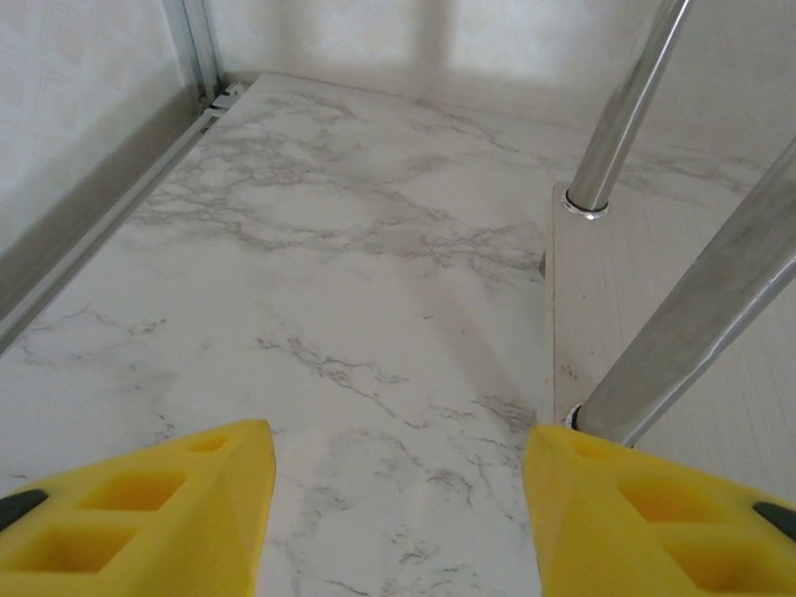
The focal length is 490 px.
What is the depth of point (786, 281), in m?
0.125
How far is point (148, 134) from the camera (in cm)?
49.3
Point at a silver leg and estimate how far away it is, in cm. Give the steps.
Location: (744, 266)
Edge pixels: (681, 280), (743, 329)
Span in pixels = sqrt((743 - 681)^2 + (329 - 280)^2) = 79 px
Real span: about 2.3 cm
Distance from the camera = focal length * real span / span in pixels = 490 * 2.3 / 79 = 14.3 cm
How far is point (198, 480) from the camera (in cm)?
6.8
